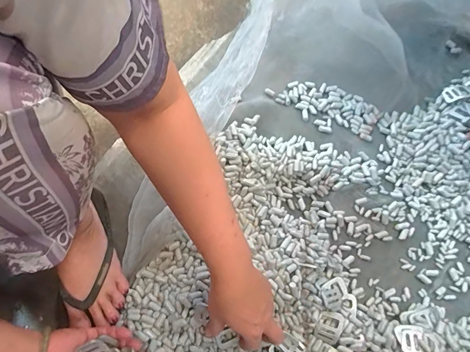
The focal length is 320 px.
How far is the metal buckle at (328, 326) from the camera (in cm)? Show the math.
Endpoints: (338, 312), (323, 342)
Actual span ≈ 4.7 cm
Span in the image = sqrt((338 - 323)^2 + (342 - 312)^2) = 34 px
Depth = focal length * actual span / span in the image = 320 * 4.7 / 34 = 44.2 cm
